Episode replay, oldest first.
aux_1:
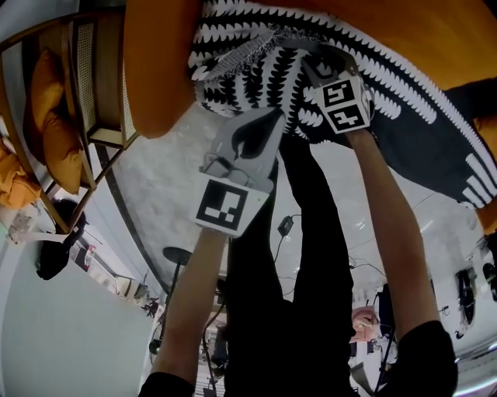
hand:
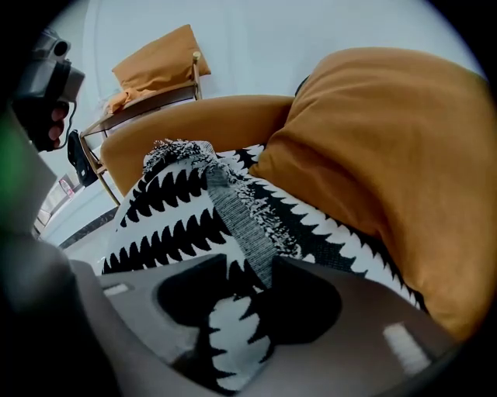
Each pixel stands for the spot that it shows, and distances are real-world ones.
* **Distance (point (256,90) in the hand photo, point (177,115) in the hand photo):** 24.9 inches
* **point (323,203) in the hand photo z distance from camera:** 4.7 inches
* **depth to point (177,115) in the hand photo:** 7.3 inches
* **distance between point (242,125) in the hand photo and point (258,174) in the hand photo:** 6.0 inches
